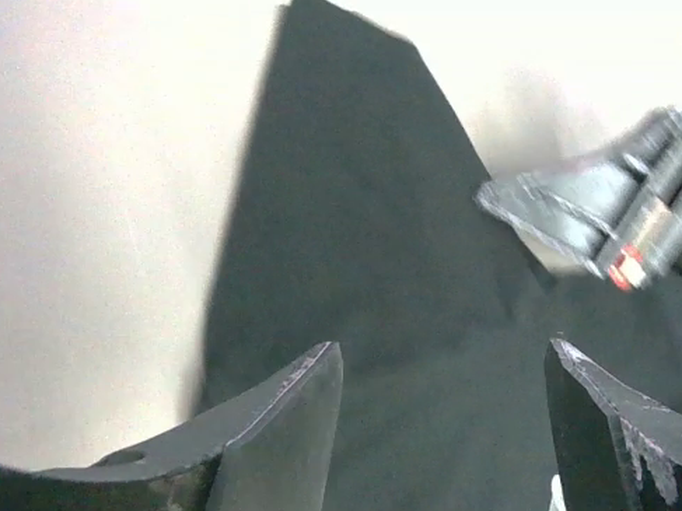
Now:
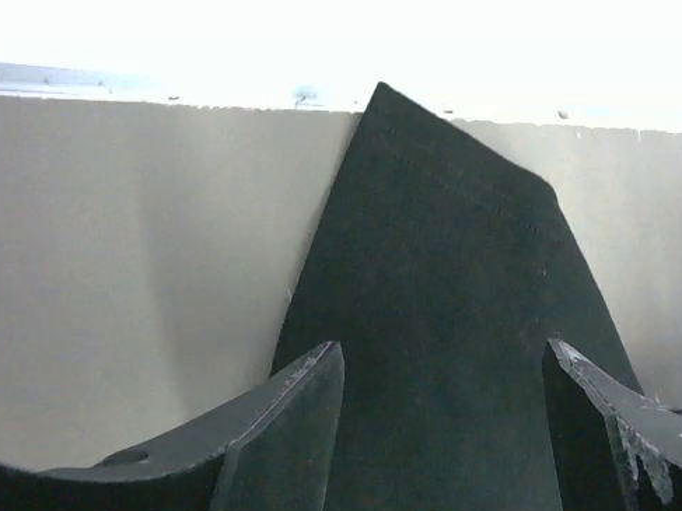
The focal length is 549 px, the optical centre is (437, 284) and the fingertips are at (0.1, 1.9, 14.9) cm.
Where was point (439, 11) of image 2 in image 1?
out of view
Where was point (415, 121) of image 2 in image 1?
[327, 16]
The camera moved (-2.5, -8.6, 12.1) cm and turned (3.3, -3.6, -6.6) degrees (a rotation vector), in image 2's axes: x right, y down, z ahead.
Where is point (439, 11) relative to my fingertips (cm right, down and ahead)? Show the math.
In image 1: out of view, so can't triangulate
Estimated depth ≈ 18.8 cm
Right of the camera = (x − centre x) × depth ÷ focal length = (439 − 437) × 18.8 ÷ 549 = 0.1 cm
Down from the camera = (y − centre y) × depth ÷ focal length = (11 − 284) × 18.8 ÷ 549 = -9.3 cm
Offset = (right, down, depth) − fingertips = (0.1, -9.3, 18.8) − (0.1, 1.9, 14.9) = (0.0, -11.2, 3.9) cm
If I closed now, would that point be between the fingertips? no
